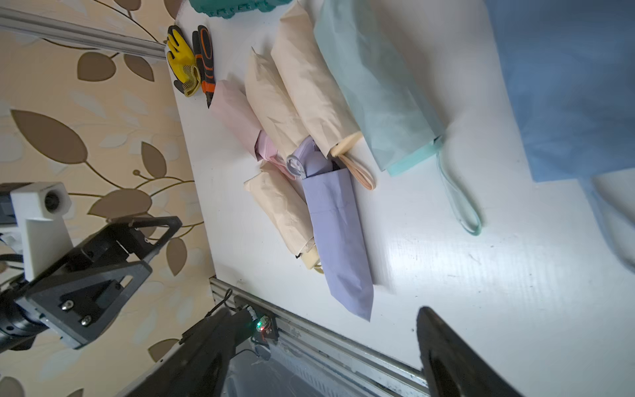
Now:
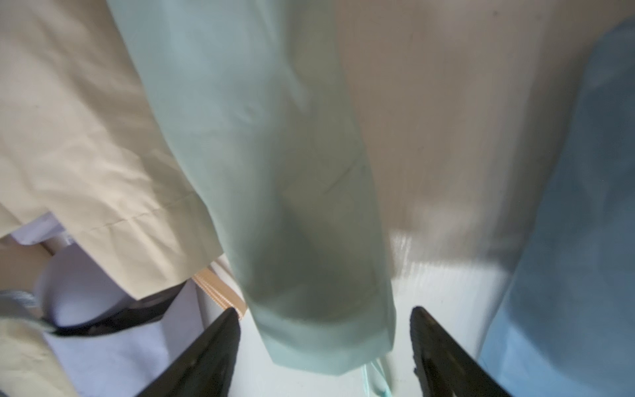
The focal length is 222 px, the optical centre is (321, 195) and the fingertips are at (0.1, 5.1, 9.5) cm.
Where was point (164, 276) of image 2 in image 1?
[337, 137]
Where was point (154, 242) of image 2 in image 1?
[334, 125]
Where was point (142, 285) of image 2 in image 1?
[331, 142]
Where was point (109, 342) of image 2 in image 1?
[322, 178]
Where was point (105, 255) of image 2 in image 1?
[321, 137]
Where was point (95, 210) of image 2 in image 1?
[317, 124]
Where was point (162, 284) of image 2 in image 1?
[337, 140]
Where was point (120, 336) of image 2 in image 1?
[325, 175]
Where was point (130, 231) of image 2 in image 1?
[327, 124]
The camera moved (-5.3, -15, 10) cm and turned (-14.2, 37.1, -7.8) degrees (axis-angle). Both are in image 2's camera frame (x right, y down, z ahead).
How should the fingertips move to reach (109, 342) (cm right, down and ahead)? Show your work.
Same point in image 1: (322, 178)
Lens distortion: small
With the camera's turn undone = (322, 178) rotated by (14.2, -37.1, 7.8) degrees = (157, 94)
Shift in y = 94 - 342 = -248 px
Pixels from centre = 94 - 195 = -101 px
Depth = (focal length · move down - pixels from centre · move ahead) / shift = (222 · (-15) - (-101) · 10) / (-248) = (-3330 - (-1010)) / (-248) = -2320 / (-248) = 9.4 cm
Right of the camera ≈ -8.9 cm
Down from the camera ≈ 5.8 cm
Offset = (right, down, depth) - fingertips = (-8.9, 5.8, 9.4) - (0.1, 5.1, 9.5) = (-9.0, 0.7, -0.1) cm
Between the fingers? no
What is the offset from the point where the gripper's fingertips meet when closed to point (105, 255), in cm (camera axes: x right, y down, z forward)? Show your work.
Same point in image 1: (321, 137)
Lens distortion: small
With the camera's turn undone = (321, 137) rotated by (14.2, -37.1, 7.8) degrees = (159, 35)
Shift in y = 35 - 255 = -220 px
Pixels from centre = 35 - 195 = -160 px
Depth = (focal length · move down - pixels from centre · move ahead) / shift = (222 · (-15) - (-160) · 10) / (-220) = (-3330 - (-1600)) / (-220) = -1730 / (-220) = 7.9 cm
Right of the camera = (x - centre x) · depth / focal length = (105 - 321) · 7.9 / 222 = -7.7 cm
Down from the camera = (y - centre y) · depth / focal length = (255 - 195) · 7.9 / 222 = 2.1 cm
Offset = (right, down, depth) - fingertips = (-7.7, 2.1, 7.9) - (0.1, 5.1, 9.5) = (-7.8, -3.0, -1.6) cm
Between the fingers? no
